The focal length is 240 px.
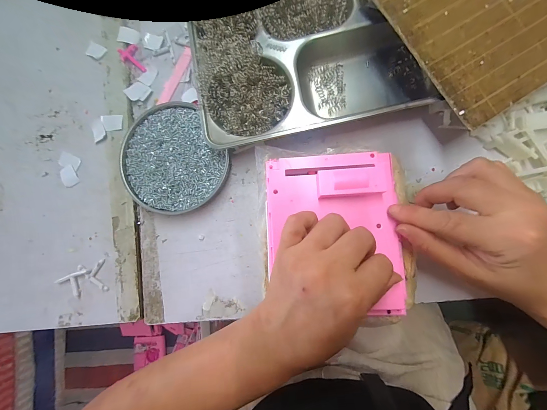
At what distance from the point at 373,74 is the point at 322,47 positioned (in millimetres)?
72

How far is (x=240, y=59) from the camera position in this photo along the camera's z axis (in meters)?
0.267

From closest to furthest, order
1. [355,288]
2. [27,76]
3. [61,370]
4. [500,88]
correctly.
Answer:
[355,288]
[500,88]
[27,76]
[61,370]

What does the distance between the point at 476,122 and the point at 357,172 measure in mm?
130

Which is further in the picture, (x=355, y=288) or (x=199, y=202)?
(x=199, y=202)

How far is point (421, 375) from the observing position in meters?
0.312

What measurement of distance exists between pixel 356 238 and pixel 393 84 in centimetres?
22.0

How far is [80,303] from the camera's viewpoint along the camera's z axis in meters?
0.312

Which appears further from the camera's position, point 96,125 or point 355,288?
point 96,125

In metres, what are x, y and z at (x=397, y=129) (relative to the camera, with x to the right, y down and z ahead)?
(0.150, -0.092, 0.296)

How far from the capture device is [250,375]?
0.184m

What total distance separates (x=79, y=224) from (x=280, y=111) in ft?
0.967

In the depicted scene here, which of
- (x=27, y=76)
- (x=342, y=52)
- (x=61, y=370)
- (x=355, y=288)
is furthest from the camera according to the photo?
(x=61, y=370)

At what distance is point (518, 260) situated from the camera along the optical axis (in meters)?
0.164

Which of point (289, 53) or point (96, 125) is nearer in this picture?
point (289, 53)

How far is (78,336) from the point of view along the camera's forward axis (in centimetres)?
105.5

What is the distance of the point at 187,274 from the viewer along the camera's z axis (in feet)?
1.003

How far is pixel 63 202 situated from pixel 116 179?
7.8 cm

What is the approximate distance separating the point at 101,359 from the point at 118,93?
3.480 ft

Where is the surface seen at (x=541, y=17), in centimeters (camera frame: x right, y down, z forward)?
(28.0, -19.5, 25.4)

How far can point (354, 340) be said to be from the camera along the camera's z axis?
34.1 cm

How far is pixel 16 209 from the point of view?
1.095 ft

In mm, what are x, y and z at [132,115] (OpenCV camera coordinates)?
(-191, -121, 329)
